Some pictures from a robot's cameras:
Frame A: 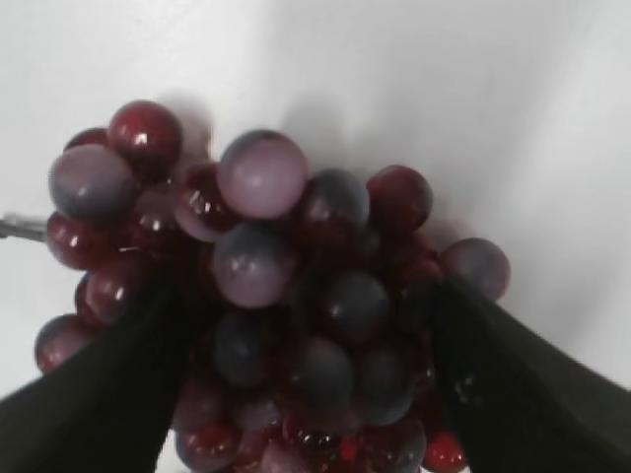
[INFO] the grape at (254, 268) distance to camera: 9.5 centimetres
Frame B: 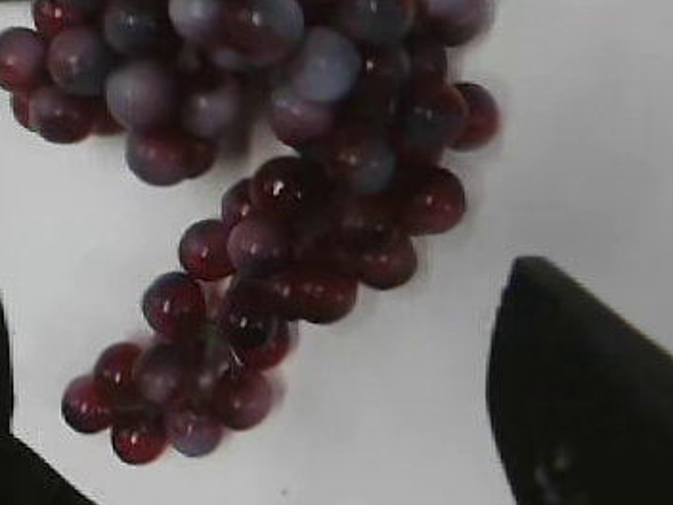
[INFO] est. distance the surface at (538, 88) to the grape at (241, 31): 10.3 centimetres
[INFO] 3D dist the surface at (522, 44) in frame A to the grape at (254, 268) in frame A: 10.0 centimetres
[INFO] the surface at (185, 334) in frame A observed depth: 11.6 centimetres
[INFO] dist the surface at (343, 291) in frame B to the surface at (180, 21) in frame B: 8.7 centimetres
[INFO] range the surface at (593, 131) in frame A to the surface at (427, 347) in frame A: 8.4 centimetres
